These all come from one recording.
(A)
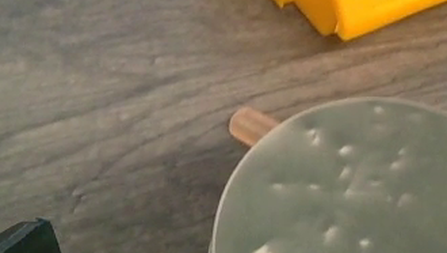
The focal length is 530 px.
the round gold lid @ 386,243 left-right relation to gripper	Right.
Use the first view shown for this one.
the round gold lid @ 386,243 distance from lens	4.5 inches.
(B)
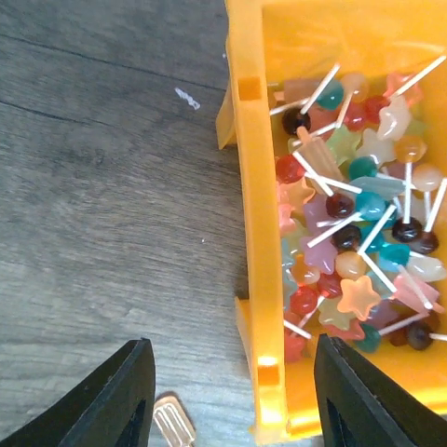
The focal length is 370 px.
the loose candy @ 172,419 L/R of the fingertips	Left.
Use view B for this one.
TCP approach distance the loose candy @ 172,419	2.3 inches.
